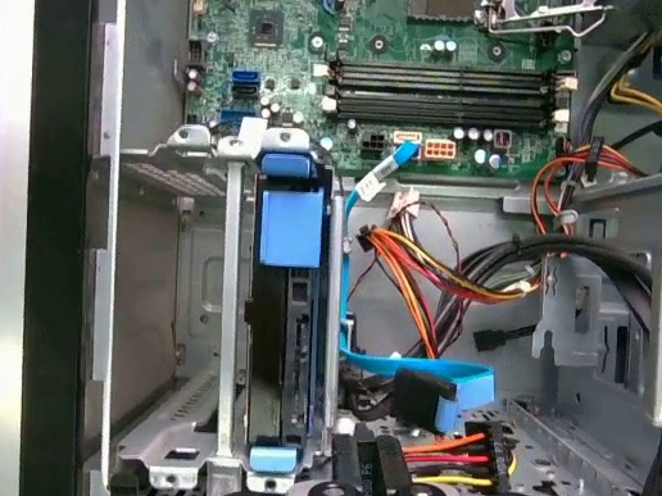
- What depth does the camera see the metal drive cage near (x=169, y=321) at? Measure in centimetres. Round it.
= 31
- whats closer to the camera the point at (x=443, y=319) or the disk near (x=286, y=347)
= disk near (x=286, y=347)
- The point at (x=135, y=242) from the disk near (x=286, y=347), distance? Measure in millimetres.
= 115
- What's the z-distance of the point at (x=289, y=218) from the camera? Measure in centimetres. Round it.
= 18
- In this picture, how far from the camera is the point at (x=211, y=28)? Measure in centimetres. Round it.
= 32
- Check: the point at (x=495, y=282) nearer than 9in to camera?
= No
